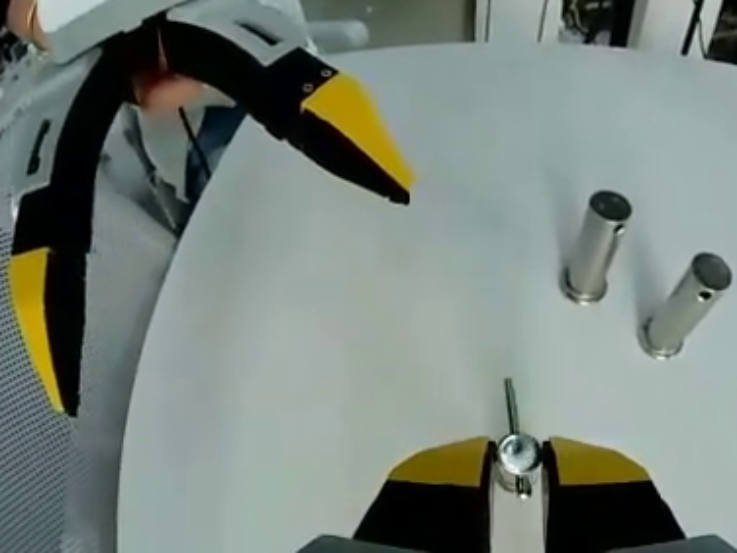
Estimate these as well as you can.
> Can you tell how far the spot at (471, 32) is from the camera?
78.8 inches.
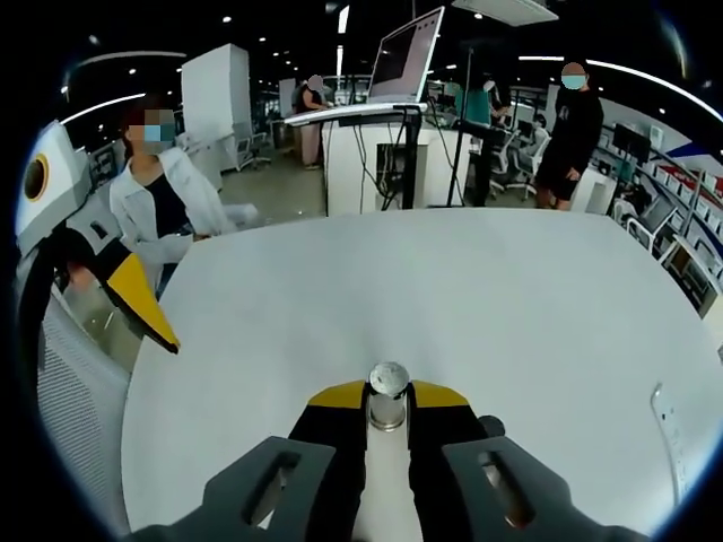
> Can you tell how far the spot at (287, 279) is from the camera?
10.2 inches.
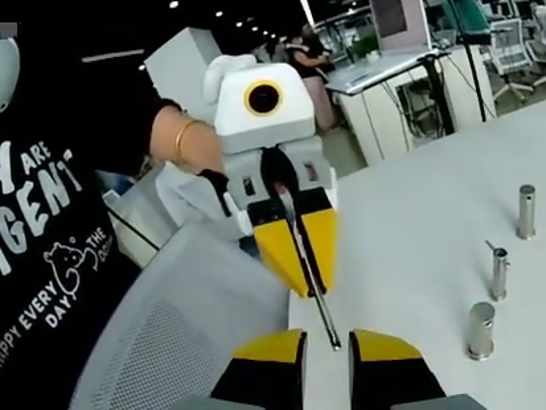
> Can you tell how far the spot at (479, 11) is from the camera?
40.5 inches.
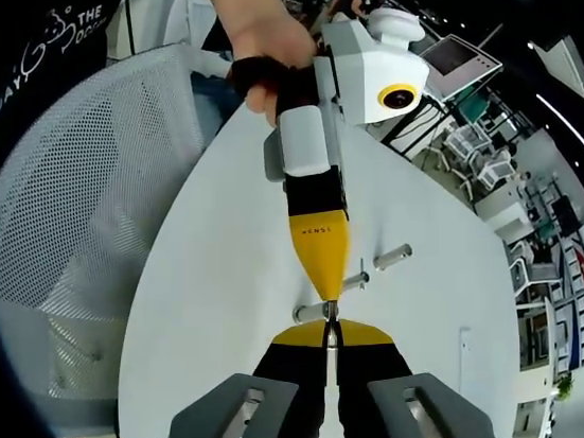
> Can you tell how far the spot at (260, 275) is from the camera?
10.1 inches.
